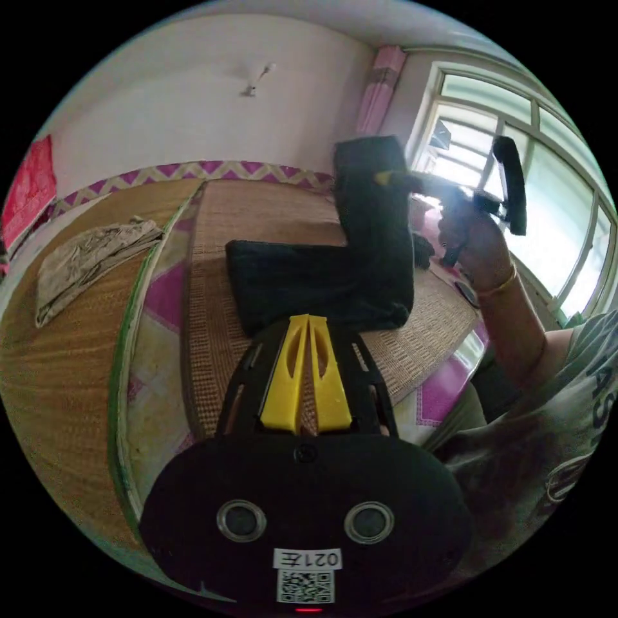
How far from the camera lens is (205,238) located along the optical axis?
0.435 metres

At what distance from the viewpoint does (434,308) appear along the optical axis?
0.476 metres

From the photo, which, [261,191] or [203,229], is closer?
[203,229]

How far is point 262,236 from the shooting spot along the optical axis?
0.519 meters

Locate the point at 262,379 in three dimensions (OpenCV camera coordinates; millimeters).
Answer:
(-23, 30, 77)

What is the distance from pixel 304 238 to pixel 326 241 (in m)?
0.076

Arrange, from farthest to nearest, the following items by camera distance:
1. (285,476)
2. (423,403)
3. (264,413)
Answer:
(423,403) → (264,413) → (285,476)

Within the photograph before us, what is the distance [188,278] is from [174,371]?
20.2cm

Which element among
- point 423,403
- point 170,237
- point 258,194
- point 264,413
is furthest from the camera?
point 258,194

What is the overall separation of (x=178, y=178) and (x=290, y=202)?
1.232 meters

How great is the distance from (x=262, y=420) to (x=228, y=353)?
0.668 feet

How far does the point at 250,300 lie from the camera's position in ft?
0.972

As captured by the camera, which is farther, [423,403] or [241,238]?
[241,238]

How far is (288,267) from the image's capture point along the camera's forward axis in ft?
1.240

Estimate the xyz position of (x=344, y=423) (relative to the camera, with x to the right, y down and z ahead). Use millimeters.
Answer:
(12, 41, 60)

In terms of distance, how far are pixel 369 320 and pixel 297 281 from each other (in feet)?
0.527

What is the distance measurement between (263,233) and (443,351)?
602 mm

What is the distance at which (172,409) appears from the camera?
0.557ft

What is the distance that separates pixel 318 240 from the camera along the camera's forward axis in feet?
1.934

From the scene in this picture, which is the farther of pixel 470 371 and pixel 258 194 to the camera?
pixel 258 194

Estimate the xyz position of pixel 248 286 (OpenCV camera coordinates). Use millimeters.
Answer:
(-119, -50, 320)

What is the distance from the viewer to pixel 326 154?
1492 millimetres

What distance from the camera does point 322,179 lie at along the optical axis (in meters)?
1.672
